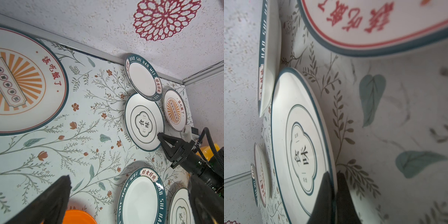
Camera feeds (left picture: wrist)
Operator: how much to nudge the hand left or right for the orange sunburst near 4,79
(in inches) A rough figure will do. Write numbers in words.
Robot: Left by eight inches
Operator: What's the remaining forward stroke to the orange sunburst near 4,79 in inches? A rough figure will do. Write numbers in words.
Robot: Six inches
